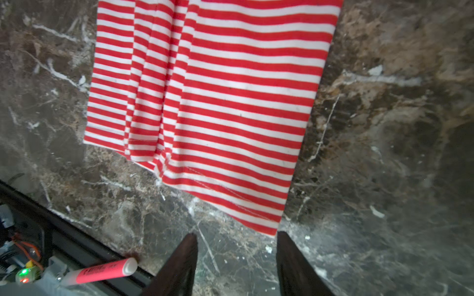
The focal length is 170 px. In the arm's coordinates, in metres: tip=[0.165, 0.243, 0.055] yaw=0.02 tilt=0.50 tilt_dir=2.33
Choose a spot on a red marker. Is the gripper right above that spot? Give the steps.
Red marker: pixel (102, 272)
Spot straight below the gripper: (252, 210)
Gap right in the picture ≈ -0.174 m
Gap up in the picture ≈ -0.095 m
Picture right, in the arm's axes = (cos(yaw), sin(yaw)) = (cos(0.02), sin(0.02)) = (1.000, 0.020)
Picture up, in the arm's axes = (-sin(yaw), cos(yaw)) = (-0.020, 1.000)
Move = gap right * picture right + gap up * picture up = -0.174 * (1.000, 0.020) + (-0.095) * (-0.020, 1.000) = (-0.172, -0.098) m
New position = tip + move = (0.165, 0.243) + (-0.172, -0.098) = (-0.007, 0.145) m
Length of the move = sqrt((-0.172)^2 + (-0.098)^2) = 0.198 m
Lined up (within 0.02 m)? 0.198 >= 0.02, so no
